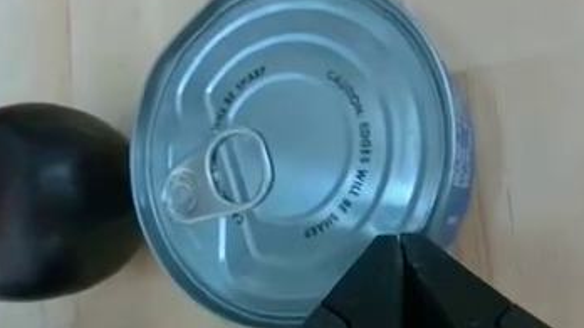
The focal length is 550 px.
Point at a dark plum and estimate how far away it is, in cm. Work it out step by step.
Pixel: (32, 201)
Edge pixels: (18, 105), (48, 298)
Span in the image = sqrt((48 - 18)^2 + (298 - 105)^2) = 195 px
Actual span ≈ 5.3 cm
Distance from the camera = focal length * actual span / span in the image = 550 * 5.3 / 195 = 14.9 cm
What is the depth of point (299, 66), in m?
0.132
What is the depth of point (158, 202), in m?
0.142
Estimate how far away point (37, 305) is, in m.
0.196
